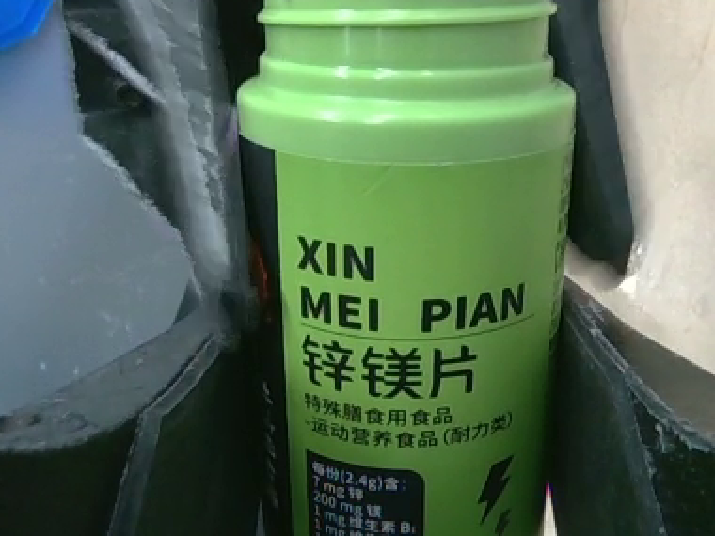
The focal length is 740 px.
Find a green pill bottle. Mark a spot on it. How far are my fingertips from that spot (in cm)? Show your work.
Where the fingertips would meet: pixel (406, 283), depth ≈ 14.9 cm
Green pill bottle: pixel (409, 115), depth ≈ 8.6 cm
Forward = object depth − fingertip depth = 8.6 − 14.9 = -6.3 cm
Right of the fingertips ≈ 0.1 cm
Down from the fingertips ≈ -2.7 cm
Distance = √(forward² + right² + down²) = √((-6.3)² + 0.1² + (-2.7)²) = 6.9 cm
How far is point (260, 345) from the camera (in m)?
0.107
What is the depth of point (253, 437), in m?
0.117
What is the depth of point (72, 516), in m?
0.057
